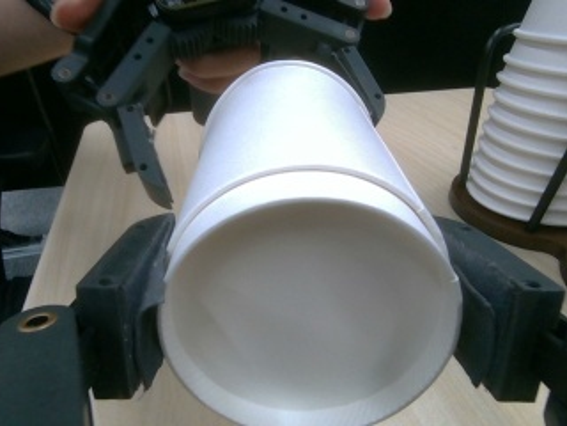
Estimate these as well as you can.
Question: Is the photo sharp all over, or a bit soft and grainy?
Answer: A bit soft and grainy

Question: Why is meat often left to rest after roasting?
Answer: Resting lets the juices settle so the meat stays moist when it is cut.

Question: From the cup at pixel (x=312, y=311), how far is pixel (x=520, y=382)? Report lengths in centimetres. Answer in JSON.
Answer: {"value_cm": 4.0}

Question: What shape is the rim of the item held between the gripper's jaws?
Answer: Round

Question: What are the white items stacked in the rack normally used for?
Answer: Holding drinks

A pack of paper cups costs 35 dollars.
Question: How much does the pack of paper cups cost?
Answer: 35 dollars

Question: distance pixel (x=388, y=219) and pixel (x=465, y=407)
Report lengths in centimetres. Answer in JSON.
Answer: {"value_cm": 15.8}

